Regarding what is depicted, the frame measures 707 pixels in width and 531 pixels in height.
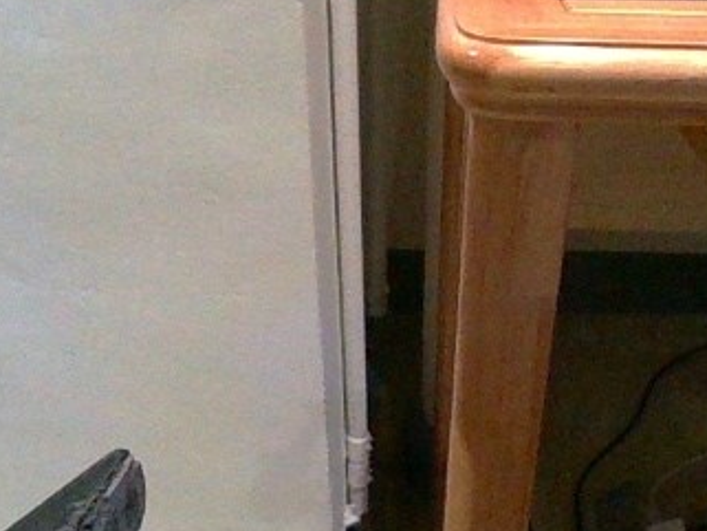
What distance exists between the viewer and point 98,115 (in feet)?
2.10

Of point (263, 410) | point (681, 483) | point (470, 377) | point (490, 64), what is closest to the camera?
point (490, 64)

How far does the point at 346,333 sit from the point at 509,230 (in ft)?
1.53

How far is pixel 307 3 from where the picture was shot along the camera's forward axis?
0.60m

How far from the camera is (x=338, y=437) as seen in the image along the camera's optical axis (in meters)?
0.82

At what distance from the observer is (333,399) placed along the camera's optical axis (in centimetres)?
78.4

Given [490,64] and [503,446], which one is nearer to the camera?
[490,64]

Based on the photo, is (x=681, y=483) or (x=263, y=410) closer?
(x=263, y=410)

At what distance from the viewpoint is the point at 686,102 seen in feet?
0.92

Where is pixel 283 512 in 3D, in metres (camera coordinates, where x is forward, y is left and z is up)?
(0.831, 0.066, -0.234)

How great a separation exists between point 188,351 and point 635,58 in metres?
0.53

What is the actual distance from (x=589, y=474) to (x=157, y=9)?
87.9cm

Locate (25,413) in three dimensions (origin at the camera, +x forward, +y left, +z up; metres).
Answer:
(0.773, 0.282, -0.128)

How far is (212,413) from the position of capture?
2.532ft

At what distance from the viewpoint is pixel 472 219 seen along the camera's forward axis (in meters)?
0.34

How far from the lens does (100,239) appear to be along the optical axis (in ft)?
2.25

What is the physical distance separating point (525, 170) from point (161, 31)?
369 millimetres

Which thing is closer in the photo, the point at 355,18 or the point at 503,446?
the point at 503,446

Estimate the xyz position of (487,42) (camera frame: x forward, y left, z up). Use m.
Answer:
(0.293, -0.045, 0.074)

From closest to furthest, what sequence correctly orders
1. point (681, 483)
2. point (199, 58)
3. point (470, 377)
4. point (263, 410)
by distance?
point (470, 377)
point (199, 58)
point (263, 410)
point (681, 483)

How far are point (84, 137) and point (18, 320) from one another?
0.17 m

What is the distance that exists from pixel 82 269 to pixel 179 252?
0.08m

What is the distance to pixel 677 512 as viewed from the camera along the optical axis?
1.12m
